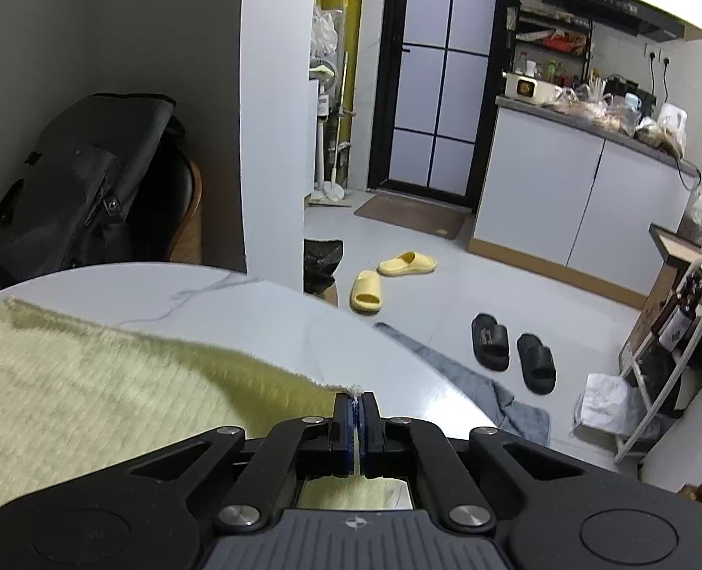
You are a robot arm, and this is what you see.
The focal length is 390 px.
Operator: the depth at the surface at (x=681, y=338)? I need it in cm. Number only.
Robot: 73.6
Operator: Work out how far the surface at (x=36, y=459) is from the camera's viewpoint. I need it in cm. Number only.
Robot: 14.9
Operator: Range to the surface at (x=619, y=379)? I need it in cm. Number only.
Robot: 101.9
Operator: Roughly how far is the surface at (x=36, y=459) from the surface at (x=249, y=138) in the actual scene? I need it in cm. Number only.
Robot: 63.2
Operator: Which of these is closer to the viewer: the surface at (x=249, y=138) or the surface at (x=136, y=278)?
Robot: surface at (x=136, y=278)
